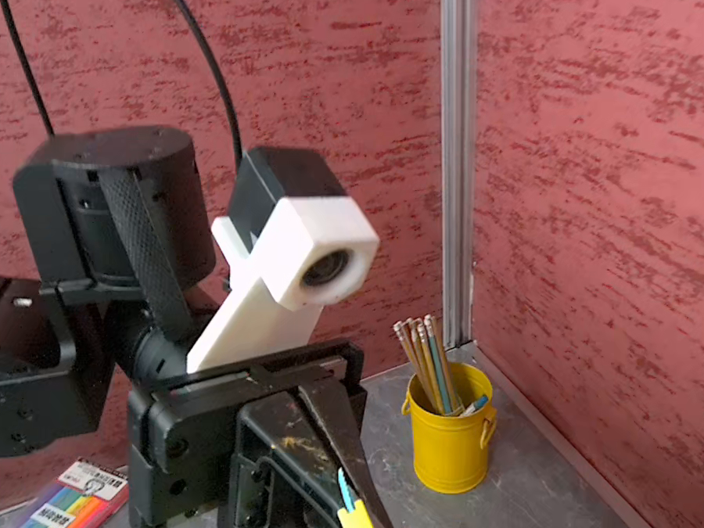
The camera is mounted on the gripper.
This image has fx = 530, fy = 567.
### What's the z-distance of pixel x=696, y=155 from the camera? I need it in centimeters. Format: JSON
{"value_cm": 40.0}

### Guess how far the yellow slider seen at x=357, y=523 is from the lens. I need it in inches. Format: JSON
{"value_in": 6.7}

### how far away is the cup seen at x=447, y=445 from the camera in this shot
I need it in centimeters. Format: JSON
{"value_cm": 55.6}

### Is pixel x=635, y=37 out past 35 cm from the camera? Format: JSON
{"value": true}

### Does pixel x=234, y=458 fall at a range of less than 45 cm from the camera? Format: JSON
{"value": true}

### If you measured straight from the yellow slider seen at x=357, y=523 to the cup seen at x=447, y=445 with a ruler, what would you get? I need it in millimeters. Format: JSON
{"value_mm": 414}

